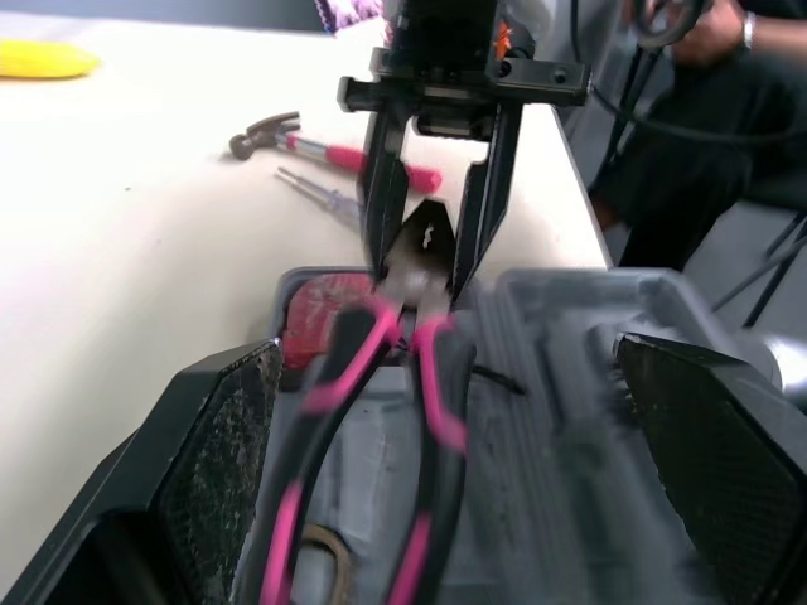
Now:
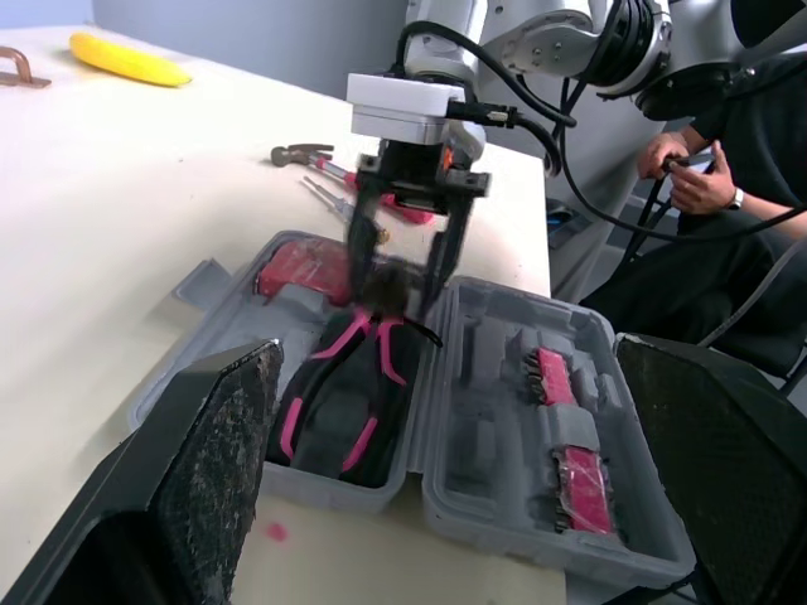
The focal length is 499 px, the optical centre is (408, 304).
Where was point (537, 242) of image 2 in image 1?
[565, 178]
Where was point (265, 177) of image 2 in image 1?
[233, 178]
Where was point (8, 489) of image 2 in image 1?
out of view
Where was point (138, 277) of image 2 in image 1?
[136, 387]
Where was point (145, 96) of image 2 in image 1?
[57, 99]
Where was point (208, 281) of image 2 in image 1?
hidden
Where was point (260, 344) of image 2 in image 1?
on the gripper
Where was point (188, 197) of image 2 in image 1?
[155, 241]
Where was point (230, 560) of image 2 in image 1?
on the gripper
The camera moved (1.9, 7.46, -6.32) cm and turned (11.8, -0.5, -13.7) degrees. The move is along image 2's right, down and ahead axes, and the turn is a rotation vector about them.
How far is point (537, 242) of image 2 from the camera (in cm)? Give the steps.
Same point in image 1: (565, 178)
Lens distortion: small
With the camera's turn undone = (565, 178) rotated by (-11.8, 0.5, 13.7) degrees = (579, 322)
Shift in y = 322 − 242 = 80 px
Pixels from centre = 322 − 304 = 18 px
Depth = (focal length × move down − pixels from centre × move ahead) ÷ shift = (499 × 7.46 − 18 × (-6.32)) ÷ 80 = (3722.54 − (-113.76)) ÷ 80 = 3836.3 ÷ 80 = 48.0 cm
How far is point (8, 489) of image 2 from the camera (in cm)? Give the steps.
Same point in image 1: out of view, so can't triangulate
Depth by eye ≈ 18.4 cm
